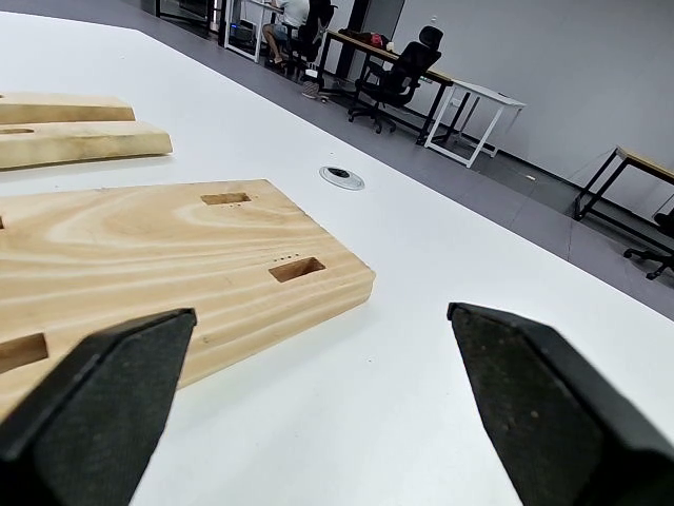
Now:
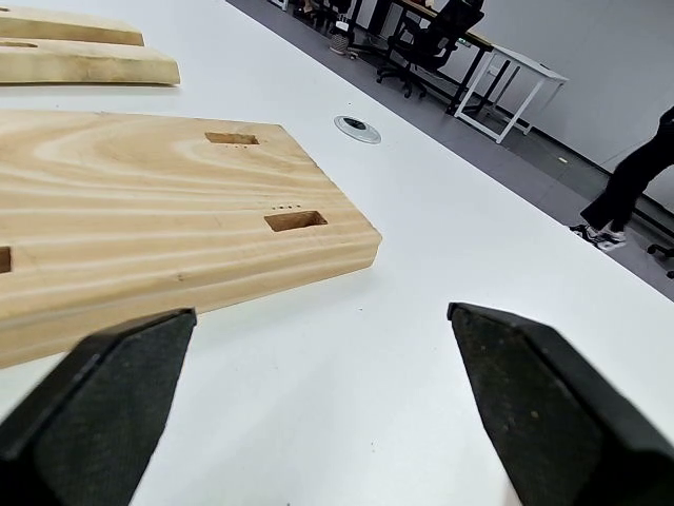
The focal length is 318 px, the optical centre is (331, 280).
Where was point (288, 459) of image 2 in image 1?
out of view
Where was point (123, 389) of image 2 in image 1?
on the gripper
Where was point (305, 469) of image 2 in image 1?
out of view
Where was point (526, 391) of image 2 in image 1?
on the gripper
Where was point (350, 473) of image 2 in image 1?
out of view
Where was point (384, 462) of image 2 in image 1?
out of view
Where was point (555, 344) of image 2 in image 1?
on the gripper
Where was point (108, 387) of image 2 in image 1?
on the gripper
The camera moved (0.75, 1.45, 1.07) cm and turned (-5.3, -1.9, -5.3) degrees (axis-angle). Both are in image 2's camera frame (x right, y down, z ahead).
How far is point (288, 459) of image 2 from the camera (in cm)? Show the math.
Same point in image 1: out of view, so can't triangulate
Depth by eye ~ 13.0 cm
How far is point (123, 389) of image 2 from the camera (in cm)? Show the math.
Same point in image 1: it moves with the camera, so can't triangulate
Depth by eye ~ 6.6 cm
